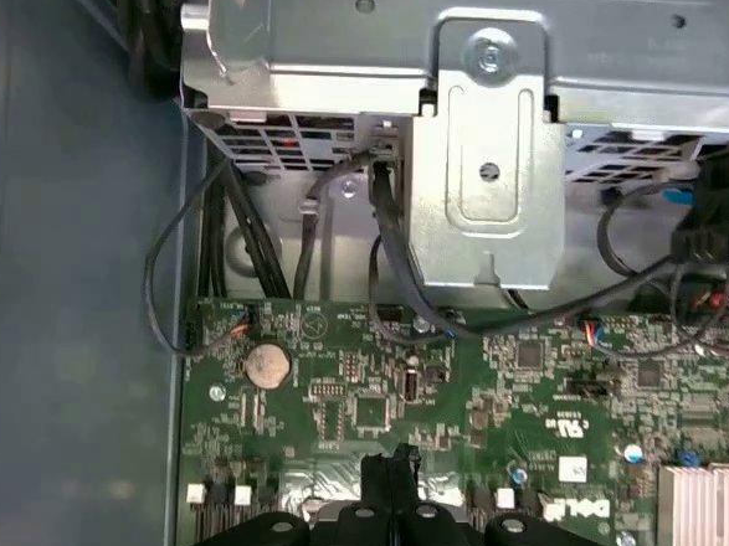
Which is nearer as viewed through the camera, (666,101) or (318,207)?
(666,101)

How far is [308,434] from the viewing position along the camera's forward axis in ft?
0.76

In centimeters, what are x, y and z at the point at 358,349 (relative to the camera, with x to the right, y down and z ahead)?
(-0.3, 3.6, 23.3)

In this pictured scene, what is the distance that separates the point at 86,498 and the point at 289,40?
0.16m

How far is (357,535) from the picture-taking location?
0.10 m

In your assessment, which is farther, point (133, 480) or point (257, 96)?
point (133, 480)

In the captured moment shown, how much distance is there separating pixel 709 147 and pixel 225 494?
236mm

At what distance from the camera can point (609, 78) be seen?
0.16 metres

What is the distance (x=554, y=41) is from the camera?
6.10 inches

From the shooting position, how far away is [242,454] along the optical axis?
230 mm

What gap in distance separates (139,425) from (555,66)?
19.8cm

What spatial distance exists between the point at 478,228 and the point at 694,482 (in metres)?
0.18

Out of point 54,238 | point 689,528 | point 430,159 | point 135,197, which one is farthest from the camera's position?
point 689,528

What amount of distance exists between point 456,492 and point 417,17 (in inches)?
7.94

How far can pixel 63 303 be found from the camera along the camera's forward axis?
0.452ft

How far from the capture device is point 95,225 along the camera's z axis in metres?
0.15

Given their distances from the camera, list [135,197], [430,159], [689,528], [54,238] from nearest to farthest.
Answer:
[54,238] < [430,159] < [135,197] < [689,528]

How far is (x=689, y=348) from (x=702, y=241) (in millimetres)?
84

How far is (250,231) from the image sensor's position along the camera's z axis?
0.24 m

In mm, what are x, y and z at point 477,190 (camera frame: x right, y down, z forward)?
(35, -26, 153)

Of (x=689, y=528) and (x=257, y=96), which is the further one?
(x=689, y=528)

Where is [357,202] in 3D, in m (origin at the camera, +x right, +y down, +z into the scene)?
(-0.004, -0.035, 0.249)

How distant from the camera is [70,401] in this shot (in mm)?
142
